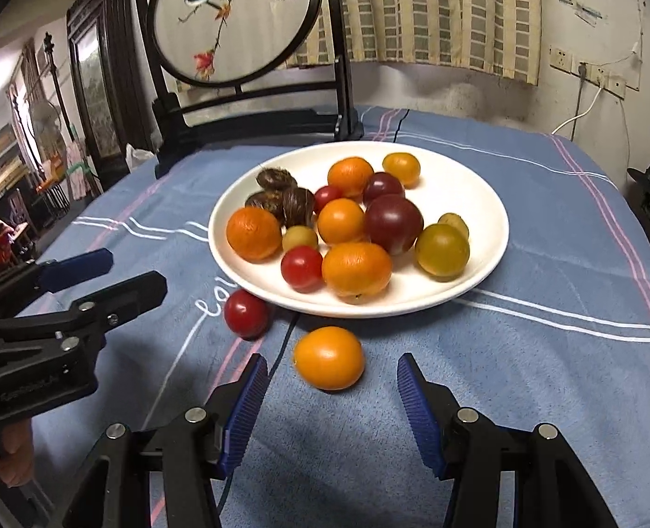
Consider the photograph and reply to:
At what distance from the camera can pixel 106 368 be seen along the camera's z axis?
172mm

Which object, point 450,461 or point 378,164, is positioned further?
point 378,164

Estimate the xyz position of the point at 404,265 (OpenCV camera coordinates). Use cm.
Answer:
(5.9, 0.1, 21.0)

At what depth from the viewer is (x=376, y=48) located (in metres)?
0.747

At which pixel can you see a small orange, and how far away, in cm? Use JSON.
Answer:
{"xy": [328, 357], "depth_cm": 13.9}

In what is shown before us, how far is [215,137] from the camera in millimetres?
455

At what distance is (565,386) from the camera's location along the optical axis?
0.398 feet

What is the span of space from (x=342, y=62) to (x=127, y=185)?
17.51 inches

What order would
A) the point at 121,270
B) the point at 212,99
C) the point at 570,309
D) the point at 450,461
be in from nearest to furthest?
the point at 450,461
the point at 570,309
the point at 121,270
the point at 212,99

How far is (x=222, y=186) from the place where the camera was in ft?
1.194

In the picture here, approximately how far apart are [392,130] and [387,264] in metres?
0.361

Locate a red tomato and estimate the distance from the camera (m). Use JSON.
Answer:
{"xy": [246, 313], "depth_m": 0.175}

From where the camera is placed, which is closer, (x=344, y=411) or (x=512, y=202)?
(x=344, y=411)

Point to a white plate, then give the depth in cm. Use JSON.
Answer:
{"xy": [481, 277], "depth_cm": 15.6}

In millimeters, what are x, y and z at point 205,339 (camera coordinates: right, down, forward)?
(-85, 52, 186)

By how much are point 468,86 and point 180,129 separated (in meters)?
0.911

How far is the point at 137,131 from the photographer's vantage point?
1.215m

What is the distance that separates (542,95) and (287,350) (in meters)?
1.120

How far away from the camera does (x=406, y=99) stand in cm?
90.6

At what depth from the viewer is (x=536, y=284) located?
0.186m

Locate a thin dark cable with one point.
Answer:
(285, 342)
